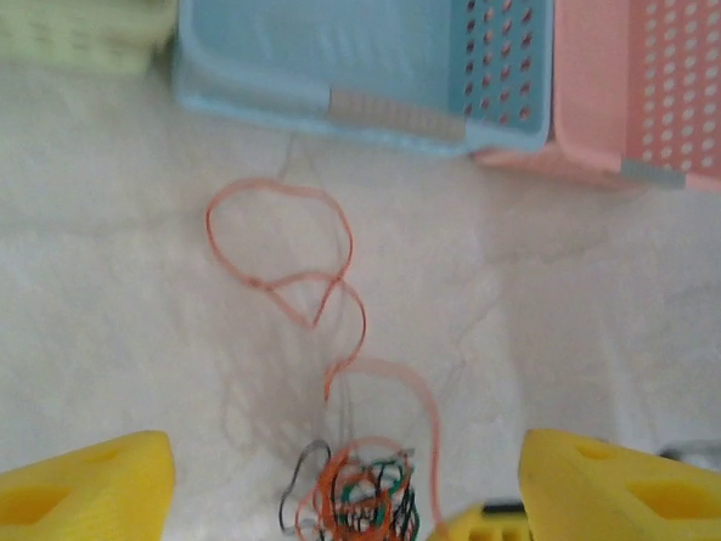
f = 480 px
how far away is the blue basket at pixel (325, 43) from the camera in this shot Around 0.300 m.
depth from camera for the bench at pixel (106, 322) It's 0.241 m away.
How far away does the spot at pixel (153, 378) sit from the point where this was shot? 0.252 m or so.
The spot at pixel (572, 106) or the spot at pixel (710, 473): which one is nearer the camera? That would be the spot at pixel (710, 473).
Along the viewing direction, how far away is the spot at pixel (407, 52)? Roughly 0.330 m.
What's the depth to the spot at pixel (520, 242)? Its depth is about 0.390 m.
